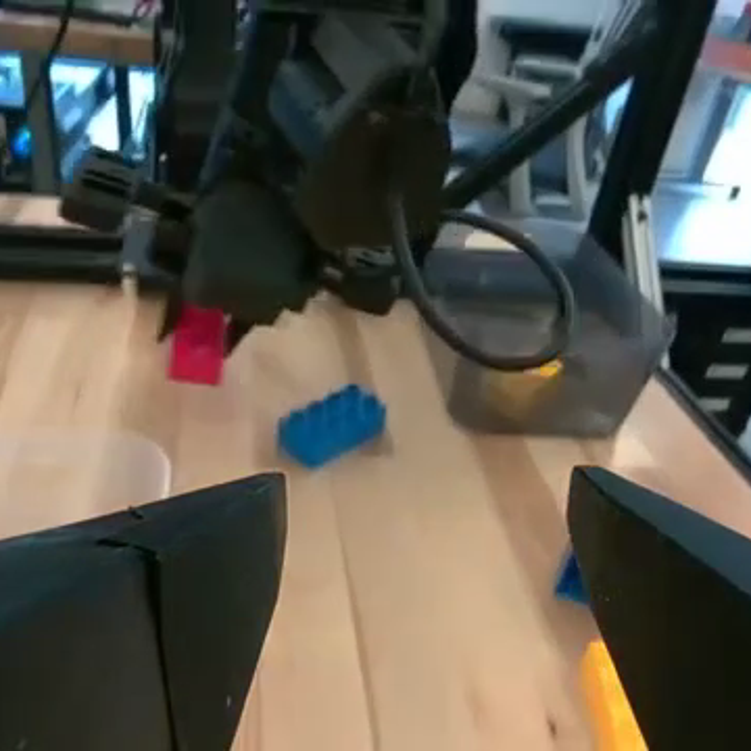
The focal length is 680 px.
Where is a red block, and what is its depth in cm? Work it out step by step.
Position in the image: (201, 330)
Edge pixels: (171, 342), (223, 347)
Apparent size = √((223 − 171)² + (347 − 342)²) = 52 px
Actual size ≈ 3.1 cm
Distance from the camera = focal length × actual size ÷ apparent size = 680 × 3.1 ÷ 52 = 40.5 cm
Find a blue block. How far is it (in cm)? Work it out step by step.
Position in the image: (336, 424)
Edge pixels: (284, 450), (379, 402)
Apparent size = √((379 − 284)² + (450 − 402)²) = 106 px
Actual size ≈ 6.9 cm
Distance from the camera = focal length × actual size ÷ apparent size = 680 × 6.9 ÷ 106 = 44.3 cm
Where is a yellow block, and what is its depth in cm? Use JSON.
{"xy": [603, 706], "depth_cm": 27.9}
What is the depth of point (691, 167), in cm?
379.3
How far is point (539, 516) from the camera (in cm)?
39.2
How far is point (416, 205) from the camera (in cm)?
28.0
